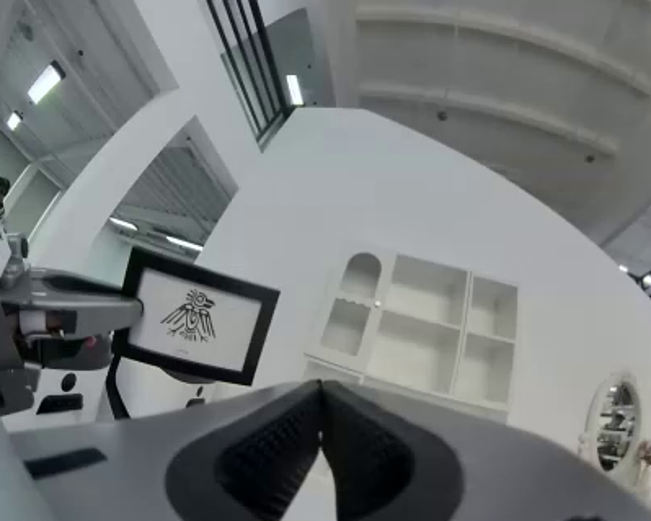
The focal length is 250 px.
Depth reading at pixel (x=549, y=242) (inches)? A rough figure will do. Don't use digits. fifty-four inches
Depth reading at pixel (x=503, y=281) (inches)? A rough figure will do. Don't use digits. forty-four inches
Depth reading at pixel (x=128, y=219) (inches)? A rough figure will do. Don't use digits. one hundred sixty-five inches
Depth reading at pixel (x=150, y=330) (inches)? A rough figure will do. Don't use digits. eight inches
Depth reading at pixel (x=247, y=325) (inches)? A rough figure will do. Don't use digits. ten inches
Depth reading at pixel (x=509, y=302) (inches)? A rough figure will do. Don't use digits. forty-five inches
